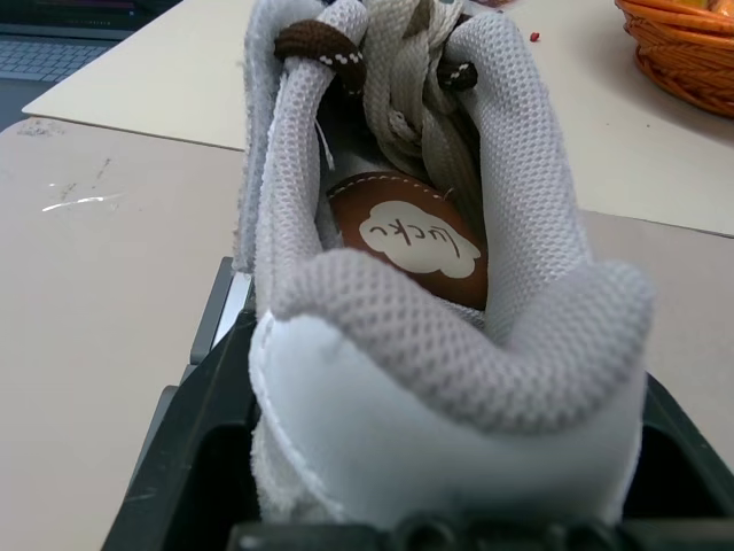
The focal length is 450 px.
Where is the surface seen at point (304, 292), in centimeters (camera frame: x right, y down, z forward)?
(-0.8, 0.2, 5.6)

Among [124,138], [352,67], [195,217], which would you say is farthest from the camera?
[124,138]

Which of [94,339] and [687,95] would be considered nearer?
[94,339]

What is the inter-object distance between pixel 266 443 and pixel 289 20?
0.221ft

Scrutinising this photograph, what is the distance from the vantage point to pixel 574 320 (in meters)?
0.060

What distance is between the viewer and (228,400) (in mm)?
65

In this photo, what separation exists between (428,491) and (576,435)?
19 millimetres

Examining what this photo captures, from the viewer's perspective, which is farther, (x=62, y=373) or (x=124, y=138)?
(x=124, y=138)

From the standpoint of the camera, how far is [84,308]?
0.210m

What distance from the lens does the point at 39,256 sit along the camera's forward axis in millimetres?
230

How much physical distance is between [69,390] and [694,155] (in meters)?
0.378

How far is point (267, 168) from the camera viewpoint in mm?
68

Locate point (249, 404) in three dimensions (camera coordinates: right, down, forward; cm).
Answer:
(-1.7, 1.9, 6.5)

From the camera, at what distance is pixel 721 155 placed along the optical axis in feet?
0.966

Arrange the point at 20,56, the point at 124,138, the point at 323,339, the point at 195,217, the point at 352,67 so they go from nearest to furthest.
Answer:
the point at 323,339 < the point at 352,67 < the point at 195,217 < the point at 124,138 < the point at 20,56

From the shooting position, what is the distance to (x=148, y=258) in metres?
0.231

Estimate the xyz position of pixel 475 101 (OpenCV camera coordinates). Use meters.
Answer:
(0.021, -0.033, 0.085)

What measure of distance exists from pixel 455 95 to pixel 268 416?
0.070 metres

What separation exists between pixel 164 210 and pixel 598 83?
33.7 centimetres

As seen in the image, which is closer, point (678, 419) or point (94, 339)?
point (678, 419)

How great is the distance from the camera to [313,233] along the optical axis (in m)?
0.065

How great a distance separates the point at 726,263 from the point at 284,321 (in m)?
0.262

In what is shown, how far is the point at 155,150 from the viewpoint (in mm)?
293
